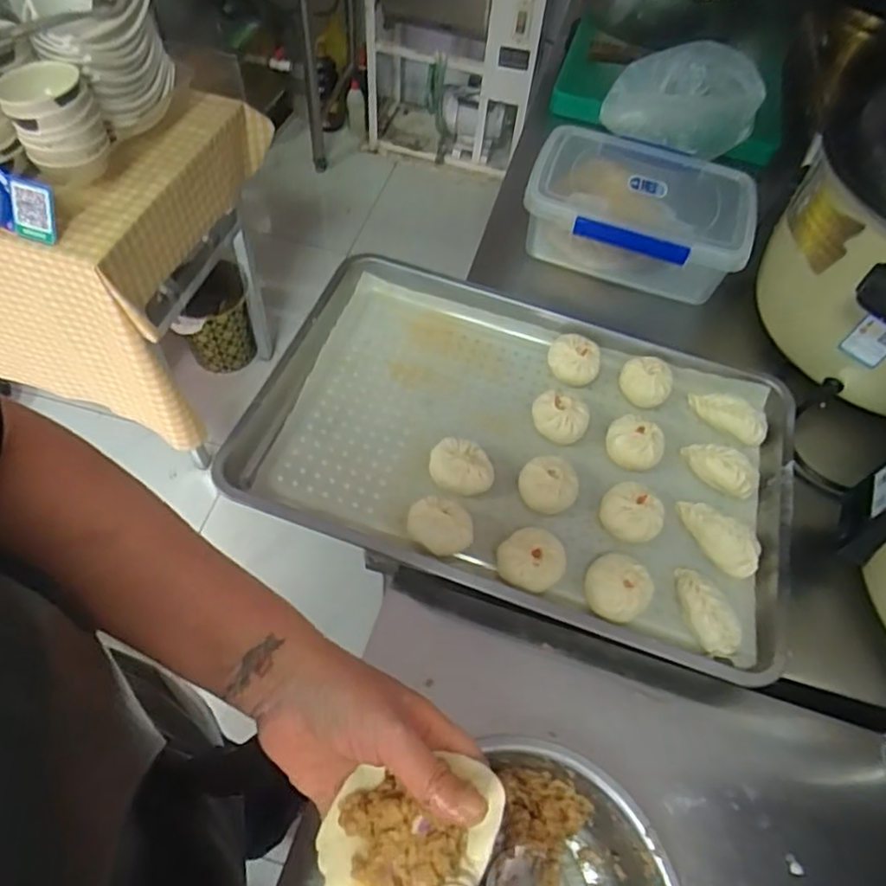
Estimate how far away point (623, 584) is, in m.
0.601
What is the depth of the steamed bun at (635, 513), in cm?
67.6
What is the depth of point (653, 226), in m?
0.859
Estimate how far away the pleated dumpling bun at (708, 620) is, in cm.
62.0
